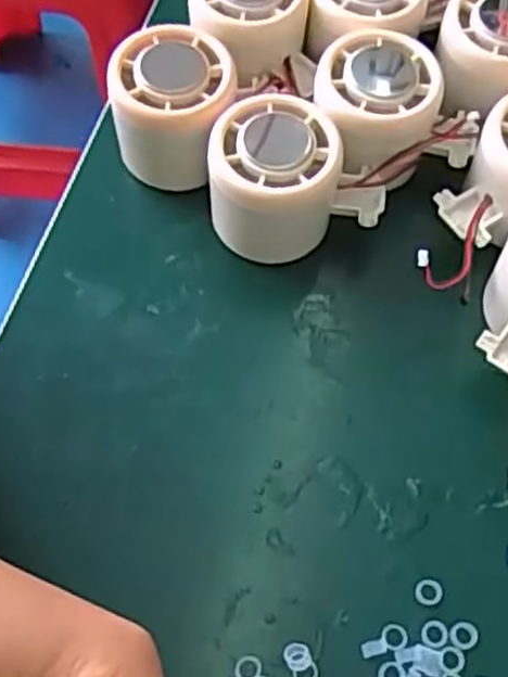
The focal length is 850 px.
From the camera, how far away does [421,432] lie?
1.168 ft

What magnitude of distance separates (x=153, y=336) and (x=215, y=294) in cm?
3.4

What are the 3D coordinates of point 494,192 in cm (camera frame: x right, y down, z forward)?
(10.4, -6.3, 36.7)

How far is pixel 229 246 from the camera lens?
387 mm

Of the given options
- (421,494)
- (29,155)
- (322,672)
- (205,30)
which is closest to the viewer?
(322,672)

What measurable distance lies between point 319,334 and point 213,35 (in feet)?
0.466

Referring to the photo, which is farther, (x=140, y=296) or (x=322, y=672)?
(x=140, y=296)

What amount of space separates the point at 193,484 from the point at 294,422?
48 mm

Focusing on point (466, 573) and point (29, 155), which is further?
point (29, 155)

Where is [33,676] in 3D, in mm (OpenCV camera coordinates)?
(-52, 80, 206)

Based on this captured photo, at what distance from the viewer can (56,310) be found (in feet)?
1.222

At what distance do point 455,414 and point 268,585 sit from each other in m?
0.106

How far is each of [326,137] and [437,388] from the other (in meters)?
0.117

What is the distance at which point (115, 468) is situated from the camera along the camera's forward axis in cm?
34.8

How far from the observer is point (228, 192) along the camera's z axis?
1.124ft

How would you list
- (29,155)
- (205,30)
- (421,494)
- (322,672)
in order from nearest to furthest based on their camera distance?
(322,672), (421,494), (205,30), (29,155)

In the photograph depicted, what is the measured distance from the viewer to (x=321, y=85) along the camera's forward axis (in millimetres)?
368

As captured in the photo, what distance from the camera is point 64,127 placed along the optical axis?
1395 millimetres

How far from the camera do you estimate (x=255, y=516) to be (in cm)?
33.8

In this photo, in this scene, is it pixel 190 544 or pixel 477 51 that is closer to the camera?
pixel 190 544

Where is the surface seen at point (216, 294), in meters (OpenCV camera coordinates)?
(-0.017, -0.020, 0.381)

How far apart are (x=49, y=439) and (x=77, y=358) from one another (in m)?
0.036

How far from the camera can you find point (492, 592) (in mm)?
324
